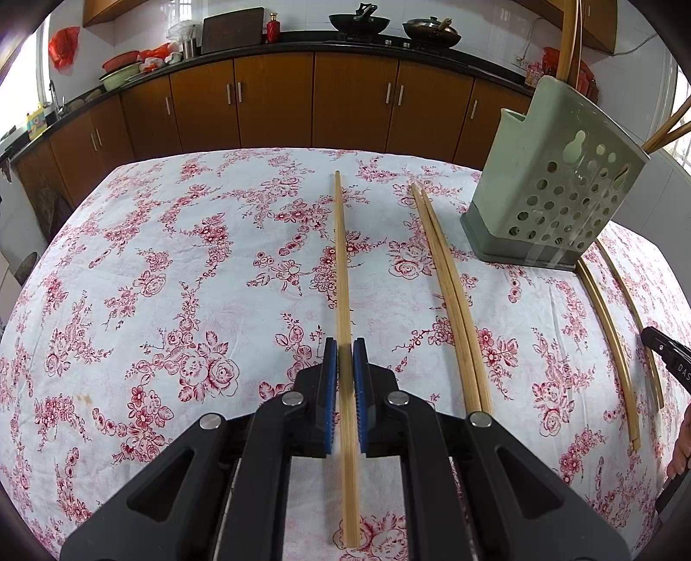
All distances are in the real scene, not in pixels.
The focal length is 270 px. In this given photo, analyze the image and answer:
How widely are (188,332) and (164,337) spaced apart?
16 mm

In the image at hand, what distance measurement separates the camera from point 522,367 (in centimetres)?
12.5

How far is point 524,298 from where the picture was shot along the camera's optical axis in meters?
0.16

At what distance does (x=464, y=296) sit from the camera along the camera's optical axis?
151mm

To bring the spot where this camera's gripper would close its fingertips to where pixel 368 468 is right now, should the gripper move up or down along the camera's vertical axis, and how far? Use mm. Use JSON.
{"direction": "down", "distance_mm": 45}

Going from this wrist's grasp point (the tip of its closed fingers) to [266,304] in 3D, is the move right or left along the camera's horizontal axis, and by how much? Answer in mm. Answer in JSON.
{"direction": "left", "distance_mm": 43}

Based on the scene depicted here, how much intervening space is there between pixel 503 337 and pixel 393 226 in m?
0.11

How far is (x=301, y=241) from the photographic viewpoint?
0.17m

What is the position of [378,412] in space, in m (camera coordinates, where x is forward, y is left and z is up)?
(0.072, -0.010, -0.039)

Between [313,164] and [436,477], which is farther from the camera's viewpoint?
[313,164]

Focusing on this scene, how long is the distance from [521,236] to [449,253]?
0.196 ft

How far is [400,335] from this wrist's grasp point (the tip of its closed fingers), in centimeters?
3.1

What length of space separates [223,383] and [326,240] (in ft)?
0.36

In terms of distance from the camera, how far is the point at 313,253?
0.17m

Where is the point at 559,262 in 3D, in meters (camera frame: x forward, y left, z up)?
(0.181, -0.192, 0.016)

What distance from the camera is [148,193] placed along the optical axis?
0.681 ft

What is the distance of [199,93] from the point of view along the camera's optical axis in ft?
2.99

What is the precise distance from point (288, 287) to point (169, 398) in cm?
9.1

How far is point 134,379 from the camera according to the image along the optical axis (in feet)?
0.33

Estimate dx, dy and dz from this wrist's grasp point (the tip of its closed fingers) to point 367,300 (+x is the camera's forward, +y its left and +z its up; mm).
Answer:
(18, -13, 24)

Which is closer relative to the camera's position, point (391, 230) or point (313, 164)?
point (391, 230)

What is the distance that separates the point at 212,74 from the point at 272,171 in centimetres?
119.0

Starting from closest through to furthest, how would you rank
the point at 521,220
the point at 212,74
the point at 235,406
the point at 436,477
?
the point at 436,477, the point at 235,406, the point at 521,220, the point at 212,74

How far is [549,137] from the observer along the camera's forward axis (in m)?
0.10

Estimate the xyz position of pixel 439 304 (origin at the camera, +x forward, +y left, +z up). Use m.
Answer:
(0.150, -0.056, -0.014)

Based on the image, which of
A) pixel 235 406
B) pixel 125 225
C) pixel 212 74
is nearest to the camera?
pixel 235 406

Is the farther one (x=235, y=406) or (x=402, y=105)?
(x=402, y=105)
